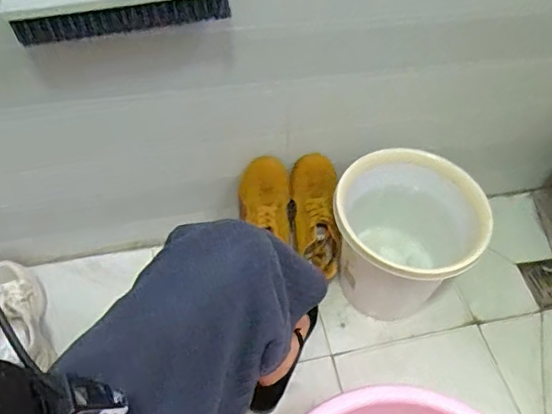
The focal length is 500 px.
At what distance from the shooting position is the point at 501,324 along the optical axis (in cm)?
94.4

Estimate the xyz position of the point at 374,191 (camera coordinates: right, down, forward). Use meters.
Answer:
(0.180, -0.028, 0.913)

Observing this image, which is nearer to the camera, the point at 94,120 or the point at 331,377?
the point at 94,120

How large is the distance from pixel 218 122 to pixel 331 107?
0.638 feet

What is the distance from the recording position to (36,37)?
0.60m

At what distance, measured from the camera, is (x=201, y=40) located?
0.66 metres

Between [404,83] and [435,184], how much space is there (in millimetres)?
182

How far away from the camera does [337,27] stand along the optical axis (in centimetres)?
71.6

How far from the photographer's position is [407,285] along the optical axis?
0.87 m

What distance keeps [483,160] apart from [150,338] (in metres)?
0.84

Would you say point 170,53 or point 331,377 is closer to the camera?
point 170,53

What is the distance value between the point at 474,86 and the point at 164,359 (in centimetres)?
71.6

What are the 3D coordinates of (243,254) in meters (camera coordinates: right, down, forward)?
(-0.030, 0.045, 0.476)

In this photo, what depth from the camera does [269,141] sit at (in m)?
0.90

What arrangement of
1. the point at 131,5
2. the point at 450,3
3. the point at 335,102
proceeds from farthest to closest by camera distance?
the point at 335,102
the point at 450,3
the point at 131,5

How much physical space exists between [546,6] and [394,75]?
251mm

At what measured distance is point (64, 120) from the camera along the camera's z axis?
74.9cm

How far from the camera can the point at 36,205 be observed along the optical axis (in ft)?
2.84

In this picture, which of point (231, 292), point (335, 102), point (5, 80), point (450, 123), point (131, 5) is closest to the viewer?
point (231, 292)

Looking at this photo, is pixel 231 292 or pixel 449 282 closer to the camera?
pixel 231 292

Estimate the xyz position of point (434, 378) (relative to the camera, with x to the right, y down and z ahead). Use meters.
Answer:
(0.285, 0.310, 0.892)

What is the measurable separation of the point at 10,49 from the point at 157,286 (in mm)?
358

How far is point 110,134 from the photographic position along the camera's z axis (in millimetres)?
795
